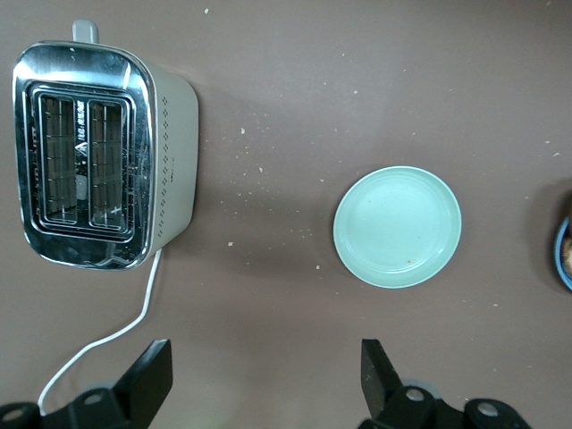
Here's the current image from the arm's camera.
Q: From the wrist camera view, how far is the plate @ (398, 221) from the fingertips (inches)? Digits only.
A: 17.2
Q: how far do I still have to push forward to be even with the toaster @ (105, 121)
Use inches. Digits only.
A: 9.4
Q: In the gripper's frame of reference, is the toaster @ (105, 121) up or down from the jaws' axis, and how much (inches)? Digits only. Count down as positive.
A: -6.0
Q: Looking at the image, does the toaster @ (105, 121) sit to the right of the end effector?
A: No
